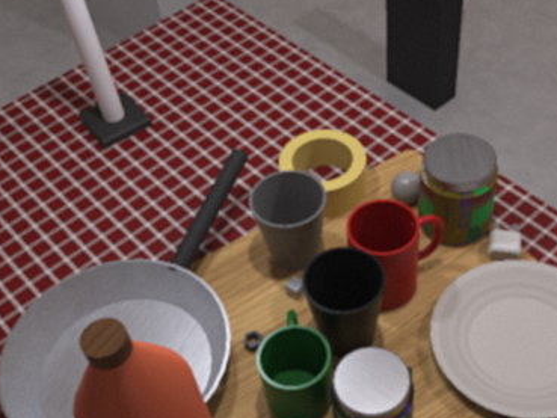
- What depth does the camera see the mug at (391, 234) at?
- About 34.3 in
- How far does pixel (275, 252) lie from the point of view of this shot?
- About 34.9 in
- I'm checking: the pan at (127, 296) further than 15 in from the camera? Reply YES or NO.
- YES
